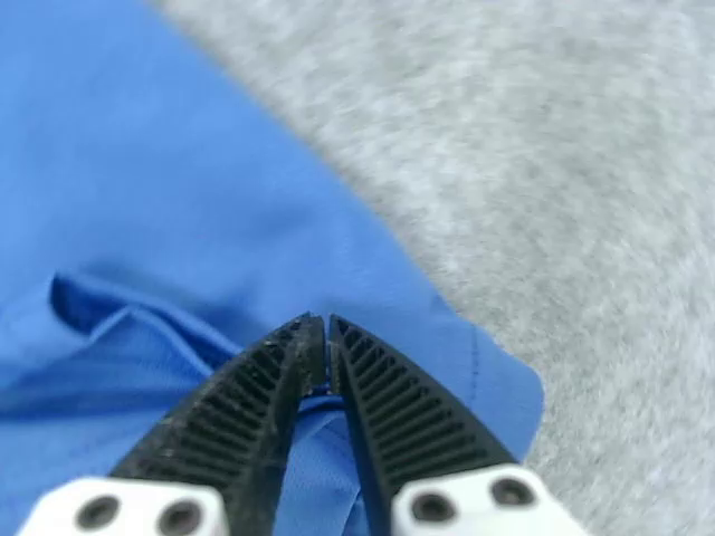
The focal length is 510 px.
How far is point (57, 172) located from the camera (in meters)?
0.12

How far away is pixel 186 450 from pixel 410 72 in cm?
11.3

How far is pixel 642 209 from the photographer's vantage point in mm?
181

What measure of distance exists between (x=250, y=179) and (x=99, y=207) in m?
0.04

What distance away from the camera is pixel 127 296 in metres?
0.13

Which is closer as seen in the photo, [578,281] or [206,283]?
[206,283]

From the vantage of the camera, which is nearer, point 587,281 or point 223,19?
point 223,19

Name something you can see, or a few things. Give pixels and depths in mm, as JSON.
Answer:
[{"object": "blue shirt", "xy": [146, 201], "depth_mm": 128}]

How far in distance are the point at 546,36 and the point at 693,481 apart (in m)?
0.20

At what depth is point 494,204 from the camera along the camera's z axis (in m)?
0.16

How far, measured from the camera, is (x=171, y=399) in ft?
0.45

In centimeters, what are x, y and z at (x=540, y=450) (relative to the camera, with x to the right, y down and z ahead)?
(7.1, 7.2, 19.3)

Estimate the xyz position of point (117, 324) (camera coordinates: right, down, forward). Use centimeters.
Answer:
(-6.0, 1.6, 12.9)

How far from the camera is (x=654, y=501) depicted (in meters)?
0.22

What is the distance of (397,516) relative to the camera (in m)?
0.07

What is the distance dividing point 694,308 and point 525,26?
0.13m

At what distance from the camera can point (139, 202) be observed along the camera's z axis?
5.03 inches

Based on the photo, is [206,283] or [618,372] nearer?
[206,283]
